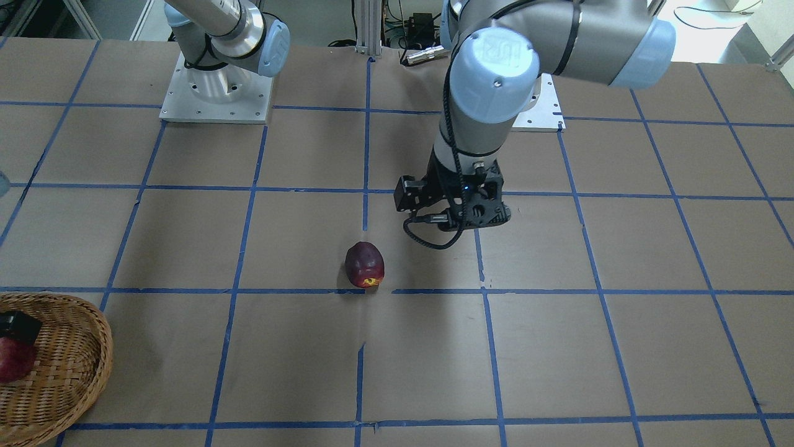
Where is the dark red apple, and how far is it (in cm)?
(364, 262), 80.5 cm
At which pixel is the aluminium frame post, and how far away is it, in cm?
(368, 12), 109.0 cm
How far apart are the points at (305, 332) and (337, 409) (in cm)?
15.0
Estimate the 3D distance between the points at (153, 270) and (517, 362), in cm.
72.6
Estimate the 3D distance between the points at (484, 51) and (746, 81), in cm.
125.8
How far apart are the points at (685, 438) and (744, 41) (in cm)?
265.5
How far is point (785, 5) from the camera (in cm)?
223.9
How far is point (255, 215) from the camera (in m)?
0.928
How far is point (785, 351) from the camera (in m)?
0.829
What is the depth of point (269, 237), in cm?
90.3
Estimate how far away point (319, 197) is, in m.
0.956
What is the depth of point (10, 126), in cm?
101.1
